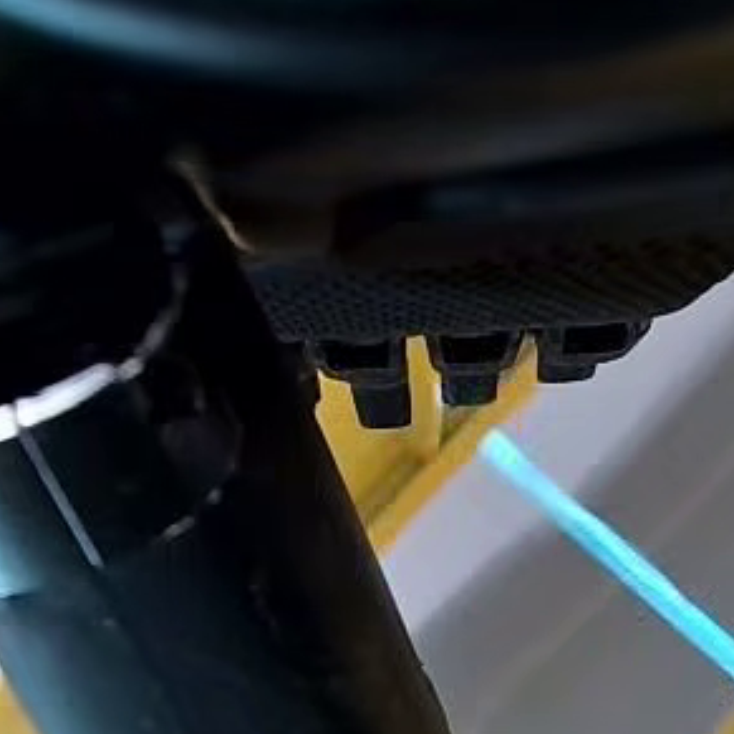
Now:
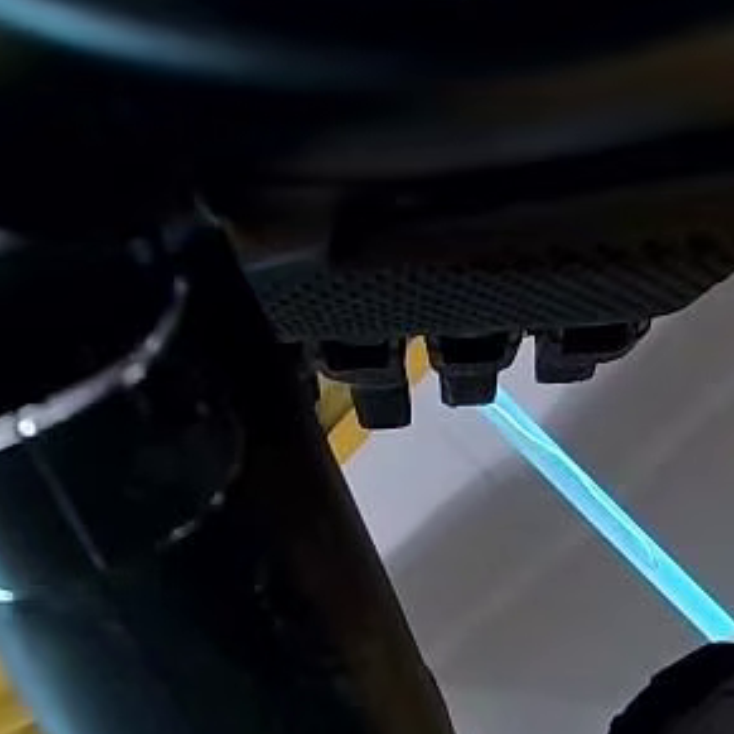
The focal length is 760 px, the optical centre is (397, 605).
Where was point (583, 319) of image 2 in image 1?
on the gripper
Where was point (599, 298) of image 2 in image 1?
on the gripper
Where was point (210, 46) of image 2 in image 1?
on the gripper
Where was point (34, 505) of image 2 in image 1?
on the gripper
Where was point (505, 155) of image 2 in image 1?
on the gripper
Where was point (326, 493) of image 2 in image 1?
on the gripper
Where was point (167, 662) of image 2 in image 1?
on the gripper
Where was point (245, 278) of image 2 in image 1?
on the gripper
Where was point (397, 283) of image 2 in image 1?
on the gripper
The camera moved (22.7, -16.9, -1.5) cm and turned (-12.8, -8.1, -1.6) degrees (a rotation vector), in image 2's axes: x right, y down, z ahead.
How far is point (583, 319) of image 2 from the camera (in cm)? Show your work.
Same point in image 1: it moves with the camera, so can't triangulate
Estimated depth: about 7.3 cm
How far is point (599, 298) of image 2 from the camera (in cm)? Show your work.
Same point in image 1: it moves with the camera, so can't triangulate
Estimated depth: about 6.9 cm
